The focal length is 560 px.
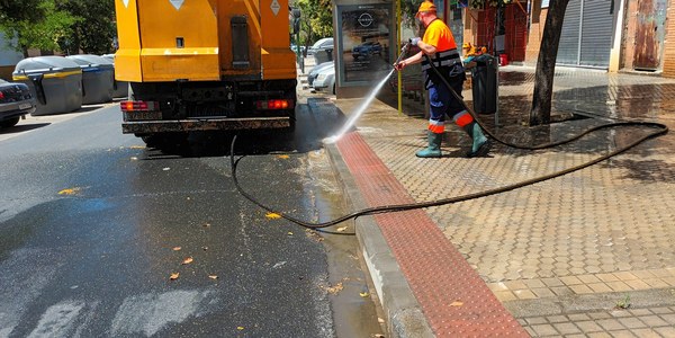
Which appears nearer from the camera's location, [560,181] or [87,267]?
[87,267]

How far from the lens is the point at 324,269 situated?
4.50m

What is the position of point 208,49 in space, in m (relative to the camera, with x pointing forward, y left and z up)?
(8.03, 1.84, 1.71)

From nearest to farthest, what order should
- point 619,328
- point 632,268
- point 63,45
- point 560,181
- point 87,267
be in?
point 619,328
point 632,268
point 87,267
point 560,181
point 63,45

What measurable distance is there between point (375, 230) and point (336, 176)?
255 centimetres

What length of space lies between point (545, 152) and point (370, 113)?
537 centimetres

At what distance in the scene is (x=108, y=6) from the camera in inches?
1487

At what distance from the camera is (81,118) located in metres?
15.2

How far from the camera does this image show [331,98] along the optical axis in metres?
16.0

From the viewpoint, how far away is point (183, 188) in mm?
7043

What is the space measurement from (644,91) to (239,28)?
30.2 ft

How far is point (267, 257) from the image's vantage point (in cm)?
477

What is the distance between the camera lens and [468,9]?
2828 centimetres

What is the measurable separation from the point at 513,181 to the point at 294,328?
3.33 meters

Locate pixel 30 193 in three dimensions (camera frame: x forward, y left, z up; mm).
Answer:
(7047, 3847, -304)

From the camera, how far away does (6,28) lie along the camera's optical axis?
2731cm

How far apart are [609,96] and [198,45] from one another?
342 inches

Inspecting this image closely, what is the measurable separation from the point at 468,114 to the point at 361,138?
2328mm

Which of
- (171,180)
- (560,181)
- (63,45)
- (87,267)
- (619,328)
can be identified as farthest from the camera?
(63,45)

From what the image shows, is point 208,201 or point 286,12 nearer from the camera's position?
point 208,201

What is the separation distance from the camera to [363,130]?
981 centimetres

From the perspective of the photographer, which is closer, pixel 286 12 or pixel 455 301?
pixel 455 301

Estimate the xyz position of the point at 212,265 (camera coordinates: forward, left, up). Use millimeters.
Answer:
(4625, 1033, -792)
